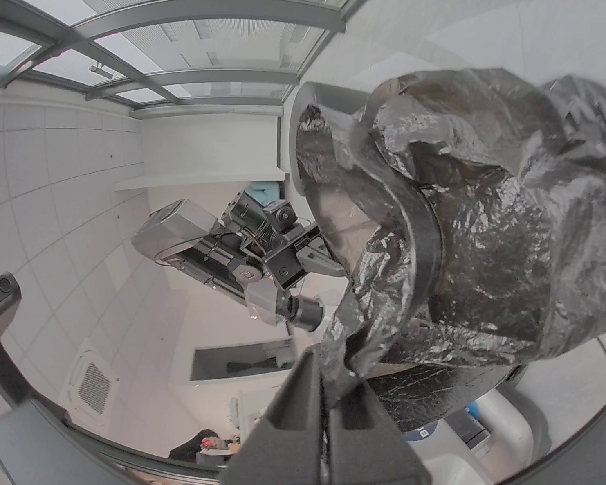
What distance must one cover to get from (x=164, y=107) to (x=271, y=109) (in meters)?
1.880

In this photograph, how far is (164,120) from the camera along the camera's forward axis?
3.054 metres

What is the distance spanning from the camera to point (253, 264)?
0.364 meters

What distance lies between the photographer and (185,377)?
11.362ft

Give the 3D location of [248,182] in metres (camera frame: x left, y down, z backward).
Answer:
(1.014, -1.087, -3.746)

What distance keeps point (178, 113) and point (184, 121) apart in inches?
6.60

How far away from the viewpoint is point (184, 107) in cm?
298.5

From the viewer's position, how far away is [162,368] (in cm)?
337.1

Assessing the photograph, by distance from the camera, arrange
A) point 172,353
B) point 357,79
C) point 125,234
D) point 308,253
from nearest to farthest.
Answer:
point 308,253, point 357,79, point 125,234, point 172,353

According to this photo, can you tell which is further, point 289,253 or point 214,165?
point 214,165

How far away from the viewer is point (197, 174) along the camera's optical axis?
3.347 metres

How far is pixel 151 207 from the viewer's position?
3.610 m

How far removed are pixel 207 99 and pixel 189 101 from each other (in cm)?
30.9

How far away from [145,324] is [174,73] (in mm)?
3922

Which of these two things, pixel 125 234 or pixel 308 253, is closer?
pixel 308 253

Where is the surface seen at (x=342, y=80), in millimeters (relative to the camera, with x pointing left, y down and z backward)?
(-249, -1074, -1174)

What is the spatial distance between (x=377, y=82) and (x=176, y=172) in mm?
3628

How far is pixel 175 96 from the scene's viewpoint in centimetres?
264.4

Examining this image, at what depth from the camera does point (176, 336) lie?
13.314ft

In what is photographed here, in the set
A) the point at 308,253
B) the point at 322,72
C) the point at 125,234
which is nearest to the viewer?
the point at 308,253

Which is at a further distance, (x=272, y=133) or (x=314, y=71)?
(x=272, y=133)

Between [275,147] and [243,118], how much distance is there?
790 mm

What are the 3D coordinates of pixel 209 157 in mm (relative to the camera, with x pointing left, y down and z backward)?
(1654, -1459, -3389)
